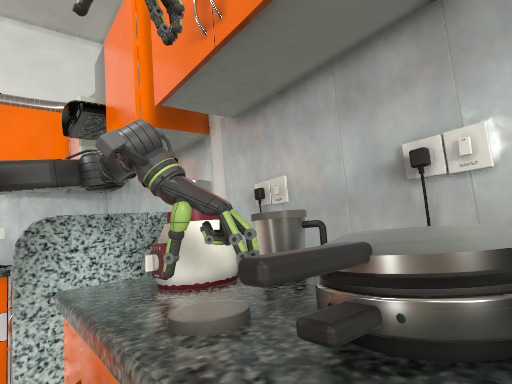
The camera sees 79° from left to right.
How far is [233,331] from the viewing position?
14.74 inches

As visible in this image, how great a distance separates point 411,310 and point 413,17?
2.309 ft

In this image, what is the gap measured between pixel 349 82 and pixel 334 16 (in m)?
0.189

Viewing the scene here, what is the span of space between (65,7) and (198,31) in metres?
2.483

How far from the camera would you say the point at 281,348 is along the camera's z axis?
1.015 feet

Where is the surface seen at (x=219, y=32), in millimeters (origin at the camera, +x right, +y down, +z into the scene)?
(-86, -375, 735)

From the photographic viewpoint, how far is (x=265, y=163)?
110.5 cm

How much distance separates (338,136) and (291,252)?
694 mm

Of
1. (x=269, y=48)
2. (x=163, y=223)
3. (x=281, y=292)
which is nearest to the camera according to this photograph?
(x=281, y=292)

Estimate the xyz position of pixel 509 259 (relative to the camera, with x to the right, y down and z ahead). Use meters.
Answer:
(0.196, 0.052, 0.241)

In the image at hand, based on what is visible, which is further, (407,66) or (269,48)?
(269,48)

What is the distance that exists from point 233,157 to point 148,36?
62.0cm

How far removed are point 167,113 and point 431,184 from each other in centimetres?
102.5

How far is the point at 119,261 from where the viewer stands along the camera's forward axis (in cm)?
107.4

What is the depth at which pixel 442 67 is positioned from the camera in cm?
65.5

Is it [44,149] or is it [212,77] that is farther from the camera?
[44,149]

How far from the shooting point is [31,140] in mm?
2317

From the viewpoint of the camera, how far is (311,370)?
257 millimetres

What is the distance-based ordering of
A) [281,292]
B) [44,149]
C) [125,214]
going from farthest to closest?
[44,149] > [125,214] > [281,292]

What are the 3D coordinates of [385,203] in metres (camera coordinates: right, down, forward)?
(0.311, 0.028, 0.752)

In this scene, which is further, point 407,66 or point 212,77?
point 212,77

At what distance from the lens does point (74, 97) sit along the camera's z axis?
2842 mm

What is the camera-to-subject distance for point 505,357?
0.815 ft
